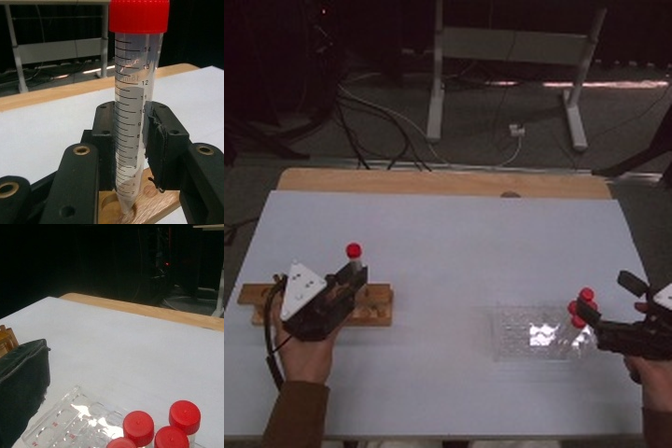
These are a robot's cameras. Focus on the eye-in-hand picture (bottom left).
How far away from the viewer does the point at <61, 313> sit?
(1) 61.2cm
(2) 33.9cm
(1) 61.2cm
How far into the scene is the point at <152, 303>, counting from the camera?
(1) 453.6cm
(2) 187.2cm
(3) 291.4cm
(2) 187.2cm
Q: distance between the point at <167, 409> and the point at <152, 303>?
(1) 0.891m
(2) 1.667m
(2) 1.667m
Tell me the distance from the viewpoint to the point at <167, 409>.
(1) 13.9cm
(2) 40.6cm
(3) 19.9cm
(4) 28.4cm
(4) 28.4cm
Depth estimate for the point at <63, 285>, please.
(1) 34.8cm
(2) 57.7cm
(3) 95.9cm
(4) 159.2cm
(4) 159.2cm
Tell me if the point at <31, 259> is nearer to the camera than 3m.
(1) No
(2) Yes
(2) Yes
